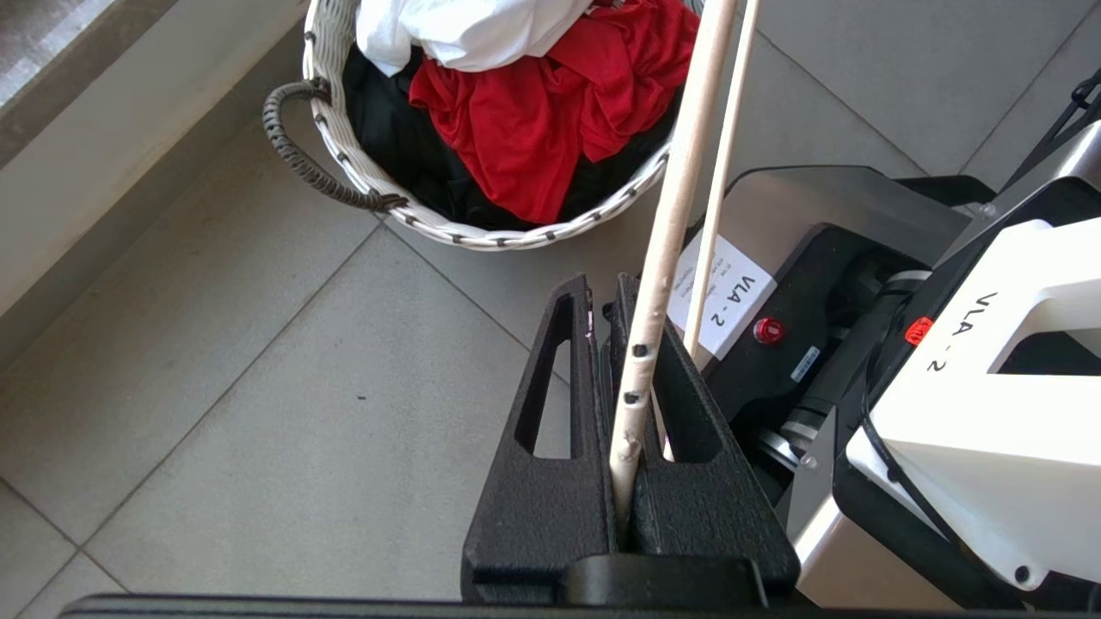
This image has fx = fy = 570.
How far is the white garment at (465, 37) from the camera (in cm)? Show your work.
True size ≈ 16.2 cm
Endpoints: (356, 37), (559, 37)
Size in pixels = 559 - 356 = 203 px
Depth = focal length · true size / size in pixels = 570 · 16.2 / 203 = 45.5 cm
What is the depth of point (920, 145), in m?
0.849
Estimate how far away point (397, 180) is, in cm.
54.9
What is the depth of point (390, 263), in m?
0.797
